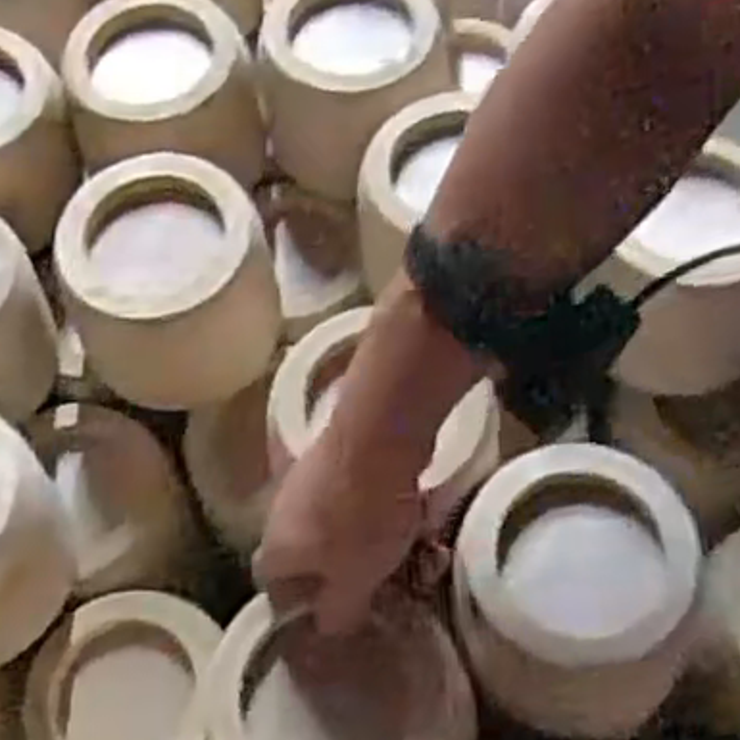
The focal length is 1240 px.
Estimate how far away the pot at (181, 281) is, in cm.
80.3
